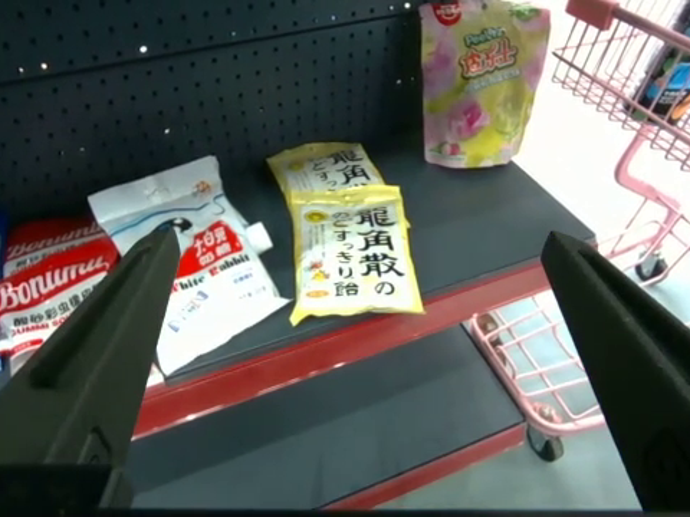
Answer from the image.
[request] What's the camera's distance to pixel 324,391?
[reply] The distance from the camera to pixel 324,391 is 81.8cm.
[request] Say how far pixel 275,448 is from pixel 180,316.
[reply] A string stretched from pixel 275,448 to pixel 180,316 would measure 40.7cm.
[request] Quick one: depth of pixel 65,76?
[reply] The range from the camera to pixel 65,76 is 47.2cm.
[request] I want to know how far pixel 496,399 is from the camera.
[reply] Pixel 496,399 has a depth from the camera of 82.2cm.
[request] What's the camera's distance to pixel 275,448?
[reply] Along the camera's viewing axis, pixel 275,448 is 75.1cm out.
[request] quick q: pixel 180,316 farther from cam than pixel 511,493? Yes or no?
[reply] no
